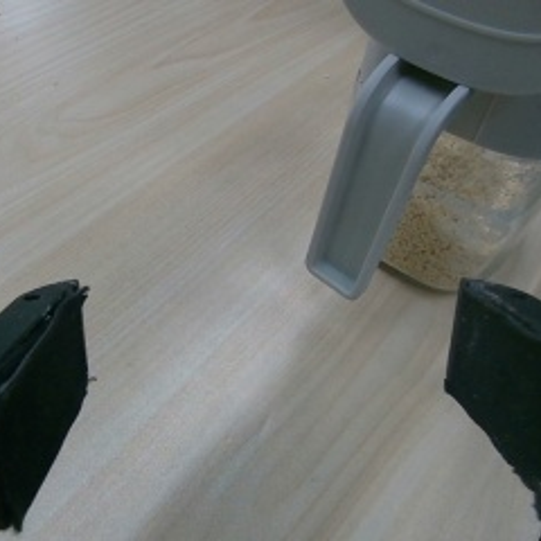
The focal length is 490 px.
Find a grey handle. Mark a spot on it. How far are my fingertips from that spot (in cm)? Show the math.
Where the fingertips would meet: at (271, 303), depth: about 11.4 cm
Grey handle: at (406, 100), depth: about 12.2 cm
Ahead = object depth - fingertip depth = 12.2 - 11.4 = 0.8 cm
Right of the fingertips: about 3.5 cm
Down from the fingertips: about -5.0 cm
Straight-line distance = sqrt(ahead^2 + right^2 + down^2) = sqrt(0.8^2 + 3.5^2 + (-5.0)^2) = 6.2 cm
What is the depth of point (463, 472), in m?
0.150
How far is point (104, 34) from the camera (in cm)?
31.0
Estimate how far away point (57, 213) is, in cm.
21.2
